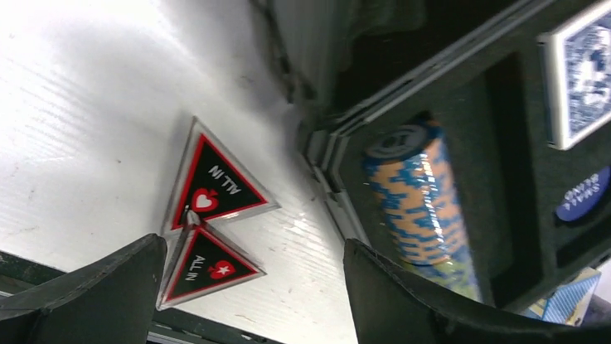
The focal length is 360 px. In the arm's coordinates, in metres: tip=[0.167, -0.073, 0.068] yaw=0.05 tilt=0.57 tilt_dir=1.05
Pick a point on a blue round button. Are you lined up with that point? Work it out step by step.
Blue round button: at (583, 196)
Spot straight below the gripper: (222, 193)
Gap right in the image ≈ 0.256 m
Gap up in the image ≈ -0.023 m
Image right, in the arm's axes = (cos(yaw), sin(yaw)) = (cos(0.05), sin(0.05)) = (0.999, 0.050)
Image up, in the arm's axes = (-sin(yaw), cos(yaw)) = (-0.050, 0.999)
Move = gap right × image right + gap up × image up = 0.256 × (0.999, 0.050) + (-0.023) × (-0.050, 0.999) = (0.257, -0.010) m
Goal = tip + move = (0.167, -0.073) + (0.257, -0.010) = (0.424, -0.083) m
Length of the move = √(0.257² + (-0.010)²) = 0.257 m
Lined up (within 0.02 m)? 0.257 ≥ 0.02, so no
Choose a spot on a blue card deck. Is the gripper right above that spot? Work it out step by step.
Blue card deck: at (580, 49)
Spot straight below the gripper: (222, 193)
Gap right in the image ≈ 0.163 m
Gap up in the image ≈ 0.075 m
Image right, in the arm's axes = (cos(yaw), sin(yaw)) = (cos(0.05), sin(0.05)) = (0.999, 0.050)
Image up, in the arm's axes = (-sin(yaw), cos(yaw)) = (-0.050, 0.999)
Move = gap right × image right + gap up × image up = 0.163 × (0.999, 0.050) + 0.075 × (-0.050, 0.999) = (0.159, 0.083) m
Goal = tip + move = (0.167, -0.073) + (0.159, 0.083) = (0.326, 0.010) m
Length of the move = √(0.159² + 0.083²) = 0.179 m
Lined up (within 0.02 m)? 0.179 ≥ 0.02, so no
